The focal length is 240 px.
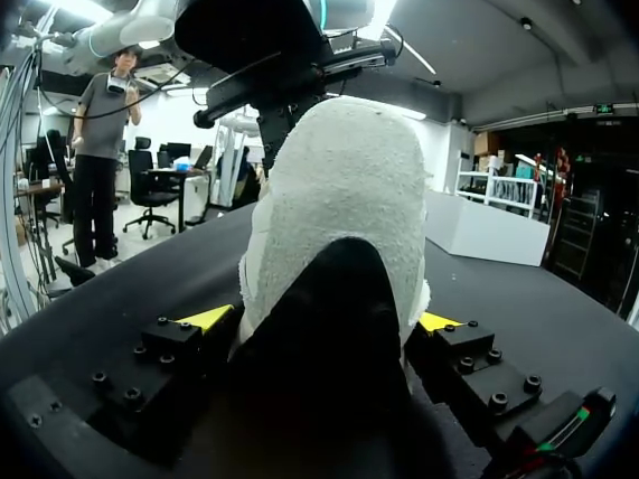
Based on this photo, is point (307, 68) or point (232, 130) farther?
point (232, 130)

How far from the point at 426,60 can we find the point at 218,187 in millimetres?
4074

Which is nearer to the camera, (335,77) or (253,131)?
(335,77)

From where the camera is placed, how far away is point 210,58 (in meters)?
0.098

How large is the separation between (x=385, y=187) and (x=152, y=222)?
329.4 centimetres

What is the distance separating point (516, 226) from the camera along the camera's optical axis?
34.7cm

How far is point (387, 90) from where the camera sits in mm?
3994

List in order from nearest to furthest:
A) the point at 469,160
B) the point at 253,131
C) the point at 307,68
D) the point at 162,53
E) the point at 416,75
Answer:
the point at 307,68 → the point at 253,131 → the point at 162,53 → the point at 416,75 → the point at 469,160

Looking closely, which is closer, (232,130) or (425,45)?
(232,130)

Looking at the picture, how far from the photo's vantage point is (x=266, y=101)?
0.131 meters

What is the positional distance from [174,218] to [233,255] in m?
3.077

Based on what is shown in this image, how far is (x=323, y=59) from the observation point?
0.379ft

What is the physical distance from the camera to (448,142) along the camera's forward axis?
419.7 cm

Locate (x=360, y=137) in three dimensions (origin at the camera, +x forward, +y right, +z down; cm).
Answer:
(6.9, 1.3, -3.2)

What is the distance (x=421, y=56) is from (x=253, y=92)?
14.950 feet

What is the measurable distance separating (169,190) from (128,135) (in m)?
3.453

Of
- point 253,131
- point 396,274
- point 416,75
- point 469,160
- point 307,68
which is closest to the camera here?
point 396,274

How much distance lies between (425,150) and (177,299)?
5186mm

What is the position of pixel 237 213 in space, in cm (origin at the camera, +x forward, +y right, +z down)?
(43.4, -15.7, -5.0)

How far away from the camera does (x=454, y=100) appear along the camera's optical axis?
3.942m

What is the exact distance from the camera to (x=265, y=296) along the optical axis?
0.075m

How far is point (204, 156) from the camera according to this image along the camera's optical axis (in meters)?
1.943

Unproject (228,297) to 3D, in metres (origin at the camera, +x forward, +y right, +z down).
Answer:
(0.157, -0.064, 0.042)
